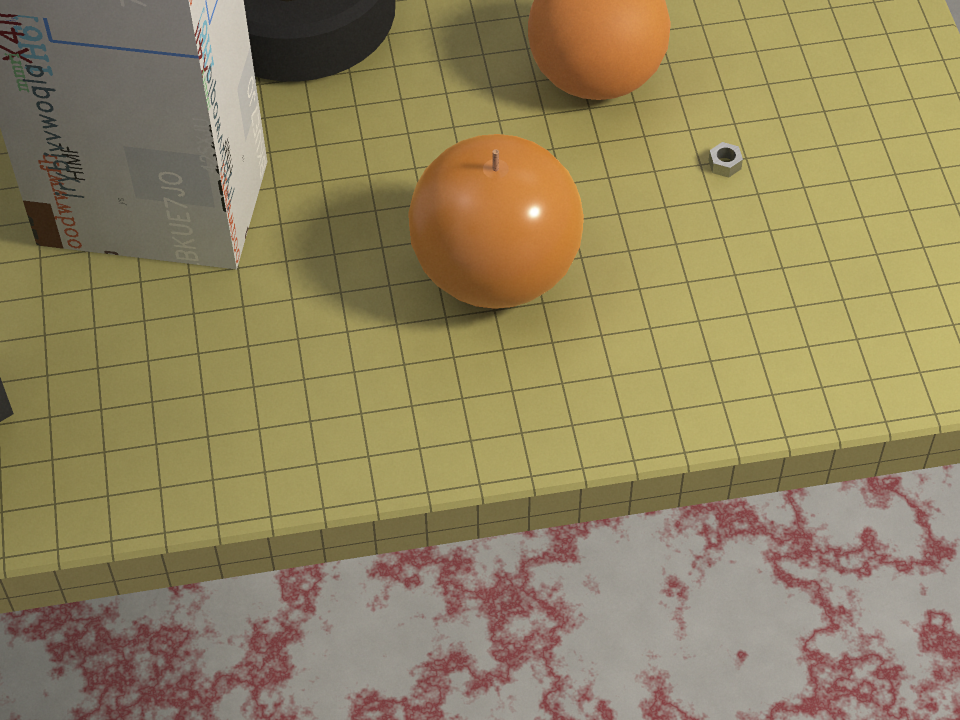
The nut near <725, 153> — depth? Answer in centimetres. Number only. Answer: 85.7
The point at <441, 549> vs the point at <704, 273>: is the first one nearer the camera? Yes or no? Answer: No.
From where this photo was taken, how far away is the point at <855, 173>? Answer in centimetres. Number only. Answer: 85.4
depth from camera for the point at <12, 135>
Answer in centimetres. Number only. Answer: 77.6
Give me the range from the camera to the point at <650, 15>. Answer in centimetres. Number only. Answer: 84.2
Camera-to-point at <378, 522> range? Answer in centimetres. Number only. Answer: 76.0
